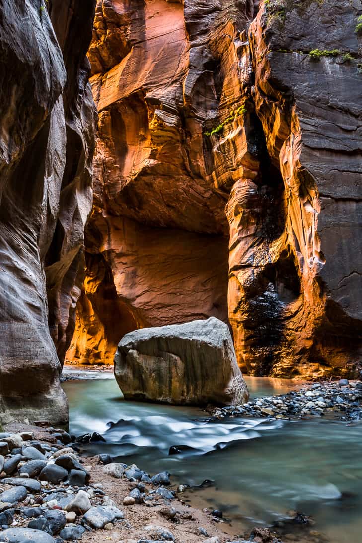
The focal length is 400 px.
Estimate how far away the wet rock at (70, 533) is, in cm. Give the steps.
Opposite edges: (60, 531), (84, 533)
Actual size ≈ 11.2 cm
Apparent size = √((84 − 60)² + (533 − 531)²) = 24 px
Depth = focal length × actual size ÷ apparent size = 400 × 11.2 ÷ 24 = 186.7 cm
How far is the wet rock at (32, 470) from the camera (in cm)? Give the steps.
Opposite edges: (19, 467), (43, 467)
Actual size ≈ 15.6 cm
Apparent size = 43 − 19 = 24 px
Depth = focal length × actual size ÷ apparent size = 400 × 15.6 ÷ 24 = 260.0 cm
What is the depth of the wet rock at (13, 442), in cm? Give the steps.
Opposite edges: (0, 440), (23, 440)
Actual size ≈ 17.1 cm
Apparent size = 23 − 0 = 23 px
Depth = focal length × actual size ÷ apparent size = 400 × 17.1 ÷ 23 = 297.4 cm
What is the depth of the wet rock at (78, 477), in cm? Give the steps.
Opposite edges: (67, 478), (89, 478)
Actual size ≈ 13.8 cm
Apparent size = 89 − 67 = 22 px
Depth = focal length × actual size ÷ apparent size = 400 × 13.8 ÷ 22 = 250.9 cm
